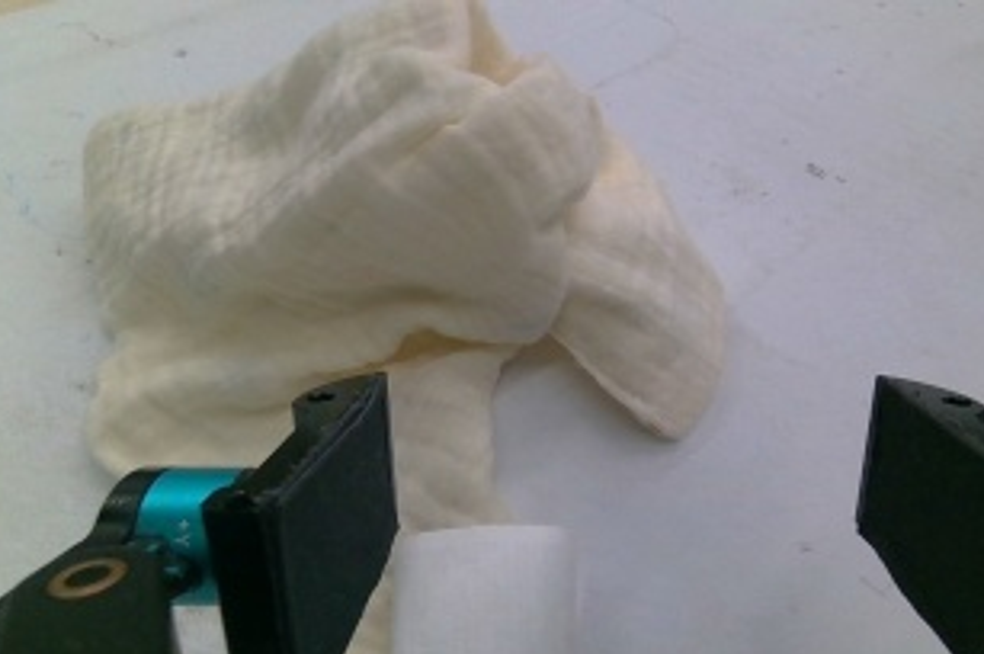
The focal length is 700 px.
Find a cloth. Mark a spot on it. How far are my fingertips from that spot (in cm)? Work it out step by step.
Where the fingertips would meet: at (620, 431), depth ≈ 11.4 cm
Cloth: at (392, 213), depth ≈ 14.9 cm
Ahead = object depth - fingertip depth = 14.9 - 11.4 = 3.5 cm
Right of the fingertips ≈ -4.6 cm
Down from the fingertips ≈ -4.4 cm
Total distance = sqrt(ahead^2 + right^2 + down^2) = sqrt(3.5^2 + (-4.6)^2 + (-4.4)^2) = 7.3 cm
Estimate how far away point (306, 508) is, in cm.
7.3
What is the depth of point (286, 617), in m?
0.068
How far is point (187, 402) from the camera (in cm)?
17.4
